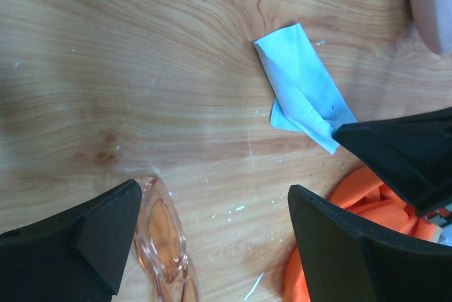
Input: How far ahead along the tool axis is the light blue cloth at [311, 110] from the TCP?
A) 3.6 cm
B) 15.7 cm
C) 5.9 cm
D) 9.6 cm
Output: D
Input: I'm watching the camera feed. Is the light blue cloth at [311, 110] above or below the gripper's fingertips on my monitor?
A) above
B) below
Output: A
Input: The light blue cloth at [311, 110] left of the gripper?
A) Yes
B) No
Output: B
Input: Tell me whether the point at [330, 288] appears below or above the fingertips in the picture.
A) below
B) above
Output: A
